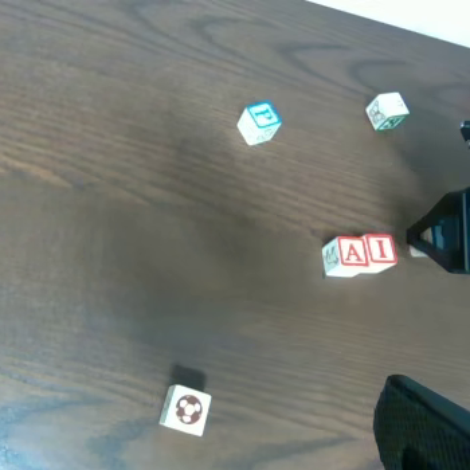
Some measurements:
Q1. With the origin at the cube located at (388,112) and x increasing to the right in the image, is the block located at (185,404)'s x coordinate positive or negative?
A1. negative

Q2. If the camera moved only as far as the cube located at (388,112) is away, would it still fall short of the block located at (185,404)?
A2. no

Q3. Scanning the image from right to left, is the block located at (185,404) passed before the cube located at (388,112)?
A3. no

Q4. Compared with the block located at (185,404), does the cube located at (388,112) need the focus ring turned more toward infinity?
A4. yes

